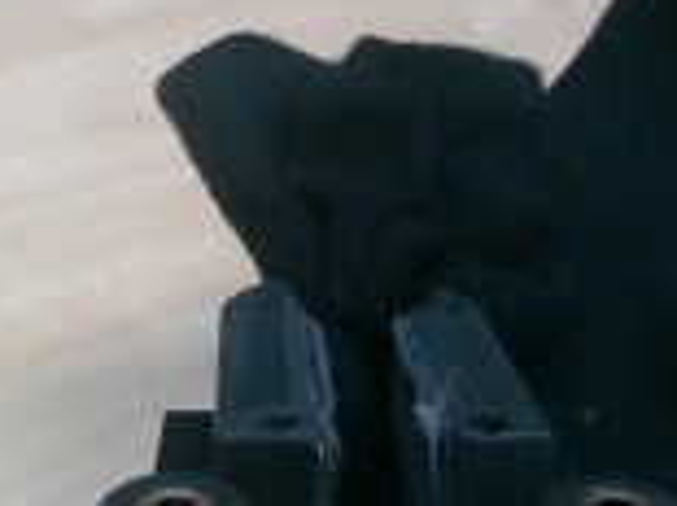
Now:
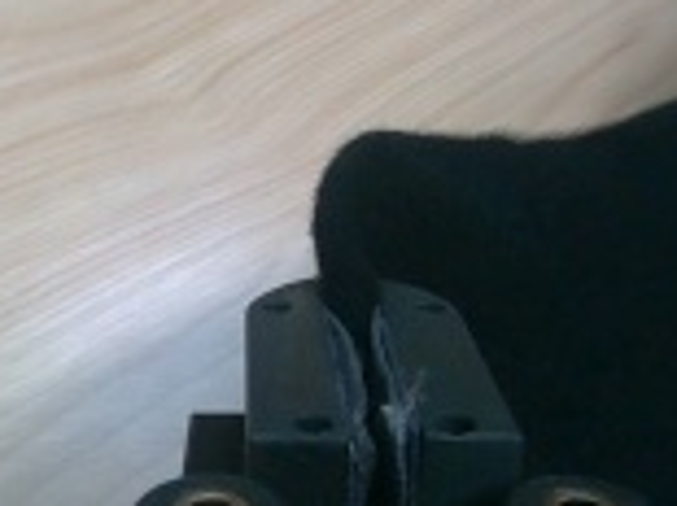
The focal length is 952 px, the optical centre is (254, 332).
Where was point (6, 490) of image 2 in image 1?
[116, 458]
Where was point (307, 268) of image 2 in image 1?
hidden
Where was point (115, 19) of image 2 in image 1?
hidden
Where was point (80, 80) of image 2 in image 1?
hidden
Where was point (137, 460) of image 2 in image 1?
hidden
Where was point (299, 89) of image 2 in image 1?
hidden
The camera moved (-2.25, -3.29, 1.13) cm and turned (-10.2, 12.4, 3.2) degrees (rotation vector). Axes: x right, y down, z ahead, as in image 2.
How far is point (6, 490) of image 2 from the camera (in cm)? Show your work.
Same point in image 1: (116, 458)
Lens distortion: small
With the camera's turn undone = (116, 458) rotated by (10.2, -12.4, -3.2) degrees = (-100, 303)
Disparity in y = 303 - 490 = -187 px
Pixels from centre = 303 - 332 = -29 px
Depth = (focal length * move down - pixels from centre * move ahead) / disparity = (952 * (-3.29) - (-29) * 1.13) / (-187) = (-3132.08 - (-32.77)) / (-187) = -3099.31 / (-187) = 16.6 cm
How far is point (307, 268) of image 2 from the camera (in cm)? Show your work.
Same point in image 1: hidden, so can't triangulate
Depth ≈ 20.9 cm
